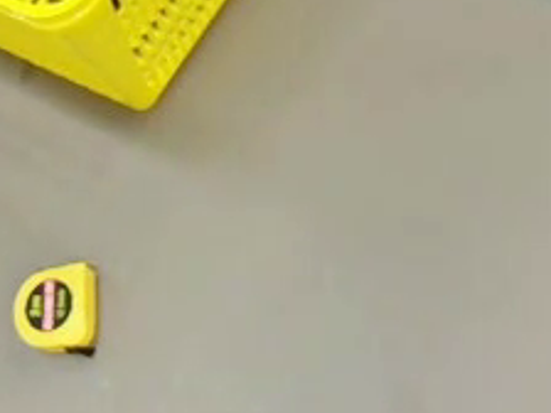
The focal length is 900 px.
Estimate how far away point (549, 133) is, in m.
0.603
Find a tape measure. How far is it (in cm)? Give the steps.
Pixel: (55, 301)
Edges: (56, 269), (56, 350)
Size in pixels = 350 - 269 = 81 px
Physical size: about 5.8 cm
Distance = focal length * physical size / size in pixels = 900 * 5.8 / 81 = 64.4 cm
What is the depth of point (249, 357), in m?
0.595
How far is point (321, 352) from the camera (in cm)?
58.4
